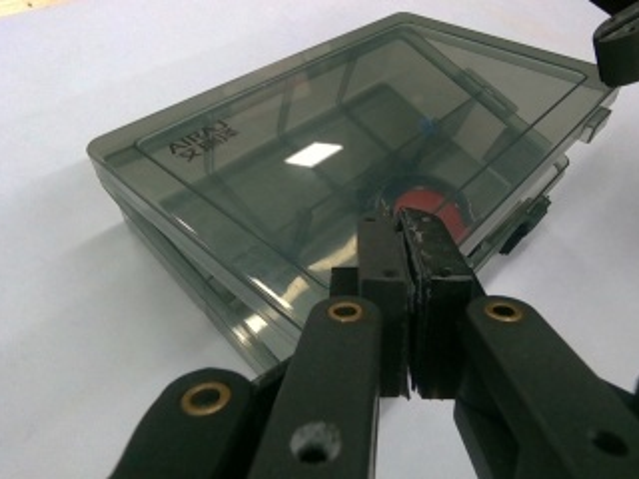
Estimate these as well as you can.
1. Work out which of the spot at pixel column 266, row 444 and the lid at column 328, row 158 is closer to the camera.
spot at pixel column 266, row 444
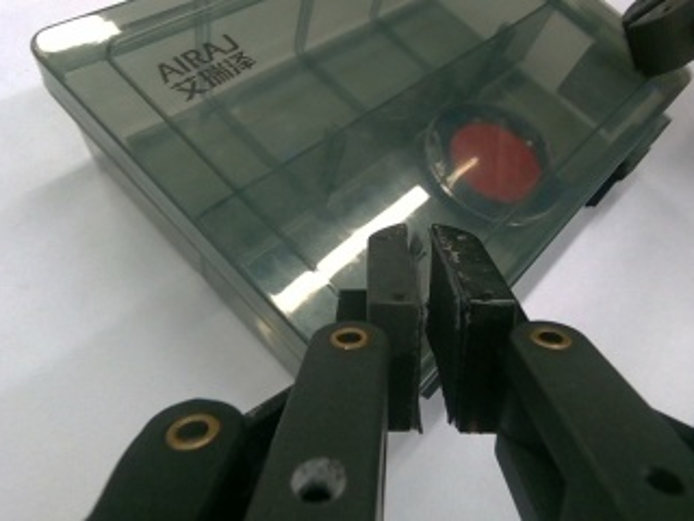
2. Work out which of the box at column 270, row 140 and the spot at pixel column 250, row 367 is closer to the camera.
spot at pixel column 250, row 367
